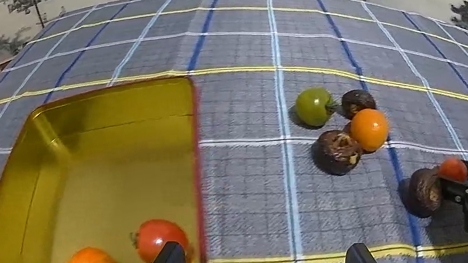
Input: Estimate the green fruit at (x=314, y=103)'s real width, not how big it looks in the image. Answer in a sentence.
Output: I'd put it at 0.035 meters.
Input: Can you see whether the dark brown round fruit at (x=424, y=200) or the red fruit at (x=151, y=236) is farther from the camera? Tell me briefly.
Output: the dark brown round fruit
